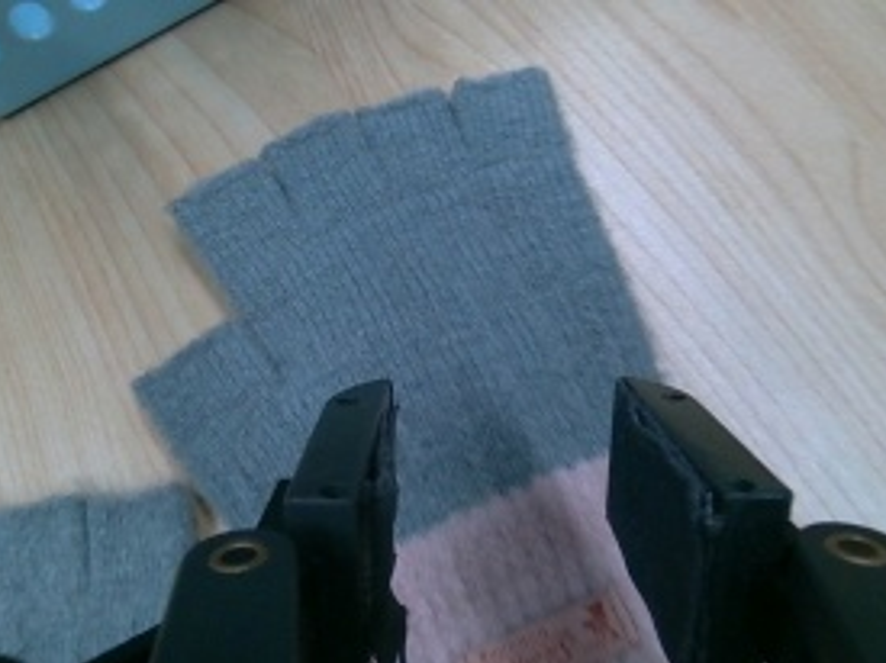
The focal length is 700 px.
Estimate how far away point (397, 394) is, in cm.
14.3
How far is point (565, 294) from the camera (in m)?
0.15
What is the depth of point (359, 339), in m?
0.15
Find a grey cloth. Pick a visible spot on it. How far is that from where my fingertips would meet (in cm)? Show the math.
Where the fingertips would meet: pixel (499, 426), depth ≈ 11.2 cm
Grey cloth: pixel (401, 239), depth ≈ 15.7 cm
Ahead = object depth - fingertip depth = 15.7 - 11.2 = 4.5 cm
Right of the fingertips ≈ -1.8 cm
Down from the fingertips ≈ -3.9 cm
Straight-line distance = sqrt(ahead^2 + right^2 + down^2) = sqrt(4.5^2 + (-1.8)^2 + (-3.9)^2) = 6.2 cm
